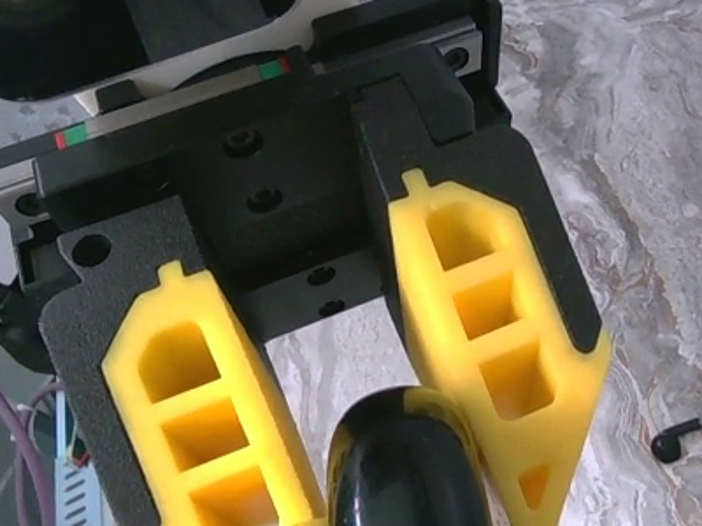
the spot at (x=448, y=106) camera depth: 4.5 inches
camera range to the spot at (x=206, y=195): 4.8 inches
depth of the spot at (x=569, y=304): 4.1 inches
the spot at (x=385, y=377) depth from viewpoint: 18.0 inches
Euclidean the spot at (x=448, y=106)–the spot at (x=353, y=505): 2.6 inches
